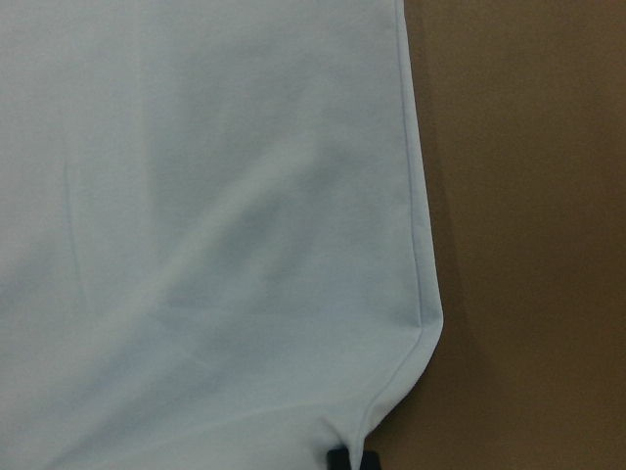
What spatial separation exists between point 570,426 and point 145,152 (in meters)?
0.255

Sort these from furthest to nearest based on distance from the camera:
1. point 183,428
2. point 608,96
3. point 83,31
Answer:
point 83,31
point 183,428
point 608,96

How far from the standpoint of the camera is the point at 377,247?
0.742ft

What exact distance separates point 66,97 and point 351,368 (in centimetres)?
22.2

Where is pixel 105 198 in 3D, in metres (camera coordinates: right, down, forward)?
(-0.117, -0.020, 0.254)

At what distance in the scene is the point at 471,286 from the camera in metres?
0.219

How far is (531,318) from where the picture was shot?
8.40 inches

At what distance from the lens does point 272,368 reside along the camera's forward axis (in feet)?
0.757

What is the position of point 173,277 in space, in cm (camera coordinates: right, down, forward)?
(-7.5, 2.4, 24.2)

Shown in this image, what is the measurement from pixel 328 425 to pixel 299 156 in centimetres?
13.2

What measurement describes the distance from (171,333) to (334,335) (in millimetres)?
87

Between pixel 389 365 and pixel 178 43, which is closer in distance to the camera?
pixel 389 365

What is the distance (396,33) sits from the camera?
0.763 feet

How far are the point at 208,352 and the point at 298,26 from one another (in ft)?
0.586

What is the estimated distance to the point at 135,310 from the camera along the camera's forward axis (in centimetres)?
24.4

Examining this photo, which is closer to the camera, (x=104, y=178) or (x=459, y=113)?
(x=459, y=113)

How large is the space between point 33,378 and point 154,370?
7.3cm

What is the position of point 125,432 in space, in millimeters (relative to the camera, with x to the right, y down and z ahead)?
(-100, 106, 241)

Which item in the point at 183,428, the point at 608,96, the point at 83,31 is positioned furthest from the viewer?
the point at 83,31

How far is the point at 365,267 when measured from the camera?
0.743 feet

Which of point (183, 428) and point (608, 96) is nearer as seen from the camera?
point (608, 96)

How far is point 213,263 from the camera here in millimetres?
240

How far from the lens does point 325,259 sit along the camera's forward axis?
230mm
